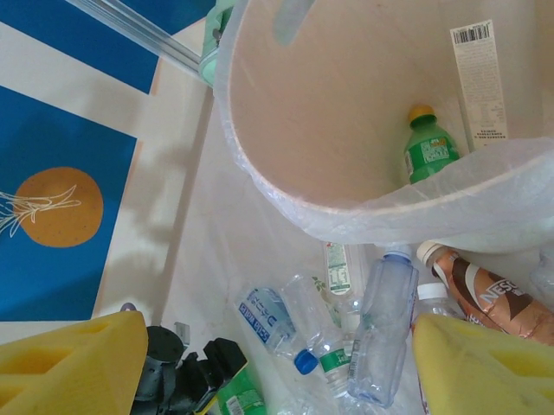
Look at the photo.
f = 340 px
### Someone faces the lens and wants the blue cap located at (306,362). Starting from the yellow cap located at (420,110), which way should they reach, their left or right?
Right.

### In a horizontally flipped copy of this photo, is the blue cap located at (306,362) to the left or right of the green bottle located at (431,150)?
Right.

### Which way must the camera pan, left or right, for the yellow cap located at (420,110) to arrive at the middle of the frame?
Right.

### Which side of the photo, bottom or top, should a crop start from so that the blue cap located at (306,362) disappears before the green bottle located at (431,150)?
Bottom.

